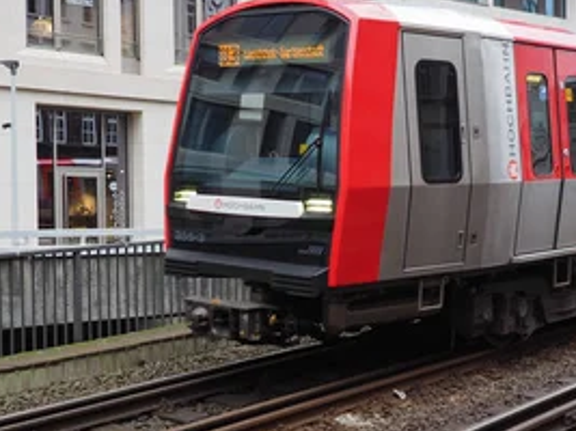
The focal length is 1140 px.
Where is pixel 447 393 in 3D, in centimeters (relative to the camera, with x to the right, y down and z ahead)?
(144, 161, 1024)

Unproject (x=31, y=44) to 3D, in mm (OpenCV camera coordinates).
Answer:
(-5032, -3369, 22552)

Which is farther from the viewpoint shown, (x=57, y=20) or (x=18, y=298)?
(x=57, y=20)

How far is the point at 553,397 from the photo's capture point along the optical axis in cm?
920

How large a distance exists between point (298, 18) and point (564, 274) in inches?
178

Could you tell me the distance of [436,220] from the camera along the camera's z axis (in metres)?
10.0

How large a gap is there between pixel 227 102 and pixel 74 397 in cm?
305

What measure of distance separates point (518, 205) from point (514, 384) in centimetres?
171

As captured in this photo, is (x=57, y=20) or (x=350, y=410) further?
(x=57, y=20)

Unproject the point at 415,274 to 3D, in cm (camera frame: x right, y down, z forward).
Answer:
(111, 52, 992)

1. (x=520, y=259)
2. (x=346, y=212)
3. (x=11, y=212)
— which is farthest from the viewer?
(x=11, y=212)

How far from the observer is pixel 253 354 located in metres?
12.5

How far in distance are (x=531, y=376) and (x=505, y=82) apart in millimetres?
2831

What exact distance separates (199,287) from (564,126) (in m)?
5.00

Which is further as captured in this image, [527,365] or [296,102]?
[527,365]

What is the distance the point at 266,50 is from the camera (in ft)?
32.9

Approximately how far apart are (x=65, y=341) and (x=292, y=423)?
5.26 metres

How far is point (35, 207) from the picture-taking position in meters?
22.5

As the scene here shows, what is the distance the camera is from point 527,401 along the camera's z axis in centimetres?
936

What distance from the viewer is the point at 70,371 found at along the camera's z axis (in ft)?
38.3

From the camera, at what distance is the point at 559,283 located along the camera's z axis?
40.0ft

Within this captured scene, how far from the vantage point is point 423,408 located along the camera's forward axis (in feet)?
31.6

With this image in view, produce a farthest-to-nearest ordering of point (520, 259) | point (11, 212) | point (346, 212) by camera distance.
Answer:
point (11, 212) > point (520, 259) > point (346, 212)
